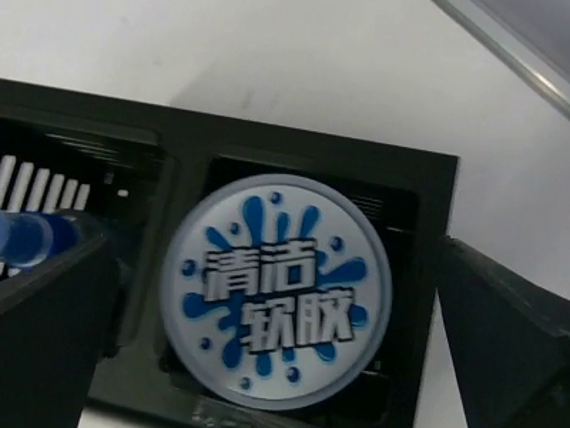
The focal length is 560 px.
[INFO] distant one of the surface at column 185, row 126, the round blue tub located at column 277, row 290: the surface at column 185, row 126
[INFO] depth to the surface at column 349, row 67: 33 cm
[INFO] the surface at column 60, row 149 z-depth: 25 cm
